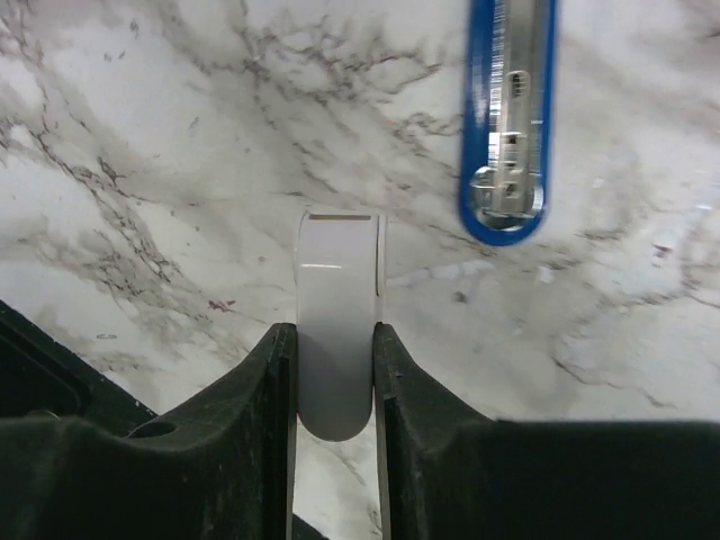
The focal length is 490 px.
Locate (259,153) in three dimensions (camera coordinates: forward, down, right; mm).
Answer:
(226, -54, -47)

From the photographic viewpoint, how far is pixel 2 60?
0.796 ft

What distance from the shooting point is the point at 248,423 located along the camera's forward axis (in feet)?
0.25

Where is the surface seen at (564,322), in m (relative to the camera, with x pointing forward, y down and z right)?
(0.214, 0.023, 0.089)

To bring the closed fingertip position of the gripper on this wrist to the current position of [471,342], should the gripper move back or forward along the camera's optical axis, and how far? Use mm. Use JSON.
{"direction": "forward", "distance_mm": 74}

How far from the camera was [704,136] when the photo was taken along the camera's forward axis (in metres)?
0.19

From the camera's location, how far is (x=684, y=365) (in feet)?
0.68

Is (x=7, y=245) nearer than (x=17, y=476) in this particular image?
No

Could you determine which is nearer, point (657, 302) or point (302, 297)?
point (302, 297)

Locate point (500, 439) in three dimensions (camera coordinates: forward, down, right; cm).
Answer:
(3.3, 1.1, 0.9)

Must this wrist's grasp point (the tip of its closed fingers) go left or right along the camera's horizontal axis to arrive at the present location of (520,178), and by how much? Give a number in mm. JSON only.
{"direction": "right", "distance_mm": 66}

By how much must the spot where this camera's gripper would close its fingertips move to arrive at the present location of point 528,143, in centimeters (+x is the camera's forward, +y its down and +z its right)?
(2.9, -6.6, 6.8)

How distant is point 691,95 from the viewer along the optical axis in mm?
190

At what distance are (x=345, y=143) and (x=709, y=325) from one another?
0.564 feet

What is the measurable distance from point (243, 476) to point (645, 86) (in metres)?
0.20

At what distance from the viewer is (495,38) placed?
174 millimetres

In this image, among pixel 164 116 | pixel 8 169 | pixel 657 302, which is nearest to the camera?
pixel 657 302

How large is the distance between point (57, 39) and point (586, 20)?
24.2 cm

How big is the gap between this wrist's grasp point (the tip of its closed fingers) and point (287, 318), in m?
0.09

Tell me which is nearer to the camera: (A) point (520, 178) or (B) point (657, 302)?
(A) point (520, 178)

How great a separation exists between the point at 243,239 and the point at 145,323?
0.240 feet

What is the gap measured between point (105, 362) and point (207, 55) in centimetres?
16.9

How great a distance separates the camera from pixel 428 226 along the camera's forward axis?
0.714 ft

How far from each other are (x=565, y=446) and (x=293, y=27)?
0.22 meters

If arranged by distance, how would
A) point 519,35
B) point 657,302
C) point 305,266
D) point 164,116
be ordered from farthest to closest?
point 164,116, point 657,302, point 519,35, point 305,266

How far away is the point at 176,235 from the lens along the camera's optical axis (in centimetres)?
24.2

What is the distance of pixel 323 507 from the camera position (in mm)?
253
